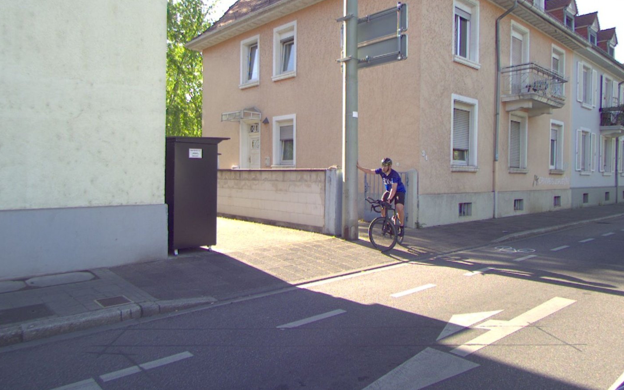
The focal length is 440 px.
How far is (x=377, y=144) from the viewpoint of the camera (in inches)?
527

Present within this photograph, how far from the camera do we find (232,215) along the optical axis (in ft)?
42.5

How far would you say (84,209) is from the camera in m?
6.13

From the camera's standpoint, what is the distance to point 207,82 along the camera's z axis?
20174mm

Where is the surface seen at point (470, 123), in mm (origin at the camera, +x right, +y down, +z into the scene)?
(5113, -2267, 14684)

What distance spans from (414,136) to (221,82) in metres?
10.2

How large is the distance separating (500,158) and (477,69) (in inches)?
123

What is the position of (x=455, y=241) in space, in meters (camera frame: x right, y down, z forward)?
(3.26, 1.03, 10.43)

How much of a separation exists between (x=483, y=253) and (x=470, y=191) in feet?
18.6

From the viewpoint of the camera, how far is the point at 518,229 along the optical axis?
1236 centimetres

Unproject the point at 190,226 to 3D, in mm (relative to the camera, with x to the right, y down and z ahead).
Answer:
(-2097, 526, 7419)

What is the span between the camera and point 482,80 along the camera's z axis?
14740mm

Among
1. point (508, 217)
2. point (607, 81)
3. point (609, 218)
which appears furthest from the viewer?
point (607, 81)

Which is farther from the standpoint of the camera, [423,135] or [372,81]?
[372,81]

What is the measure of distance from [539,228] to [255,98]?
10.9m

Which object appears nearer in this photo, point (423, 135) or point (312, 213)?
point (312, 213)

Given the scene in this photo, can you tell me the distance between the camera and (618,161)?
1055 inches

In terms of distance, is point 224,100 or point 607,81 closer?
point 224,100

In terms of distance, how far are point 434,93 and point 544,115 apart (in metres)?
8.28

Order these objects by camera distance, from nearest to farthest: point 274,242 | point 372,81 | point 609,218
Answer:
point 274,242 → point 372,81 → point 609,218

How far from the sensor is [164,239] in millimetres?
7020

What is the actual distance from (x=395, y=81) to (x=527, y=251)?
5.82m

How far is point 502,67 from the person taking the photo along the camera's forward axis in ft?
51.1
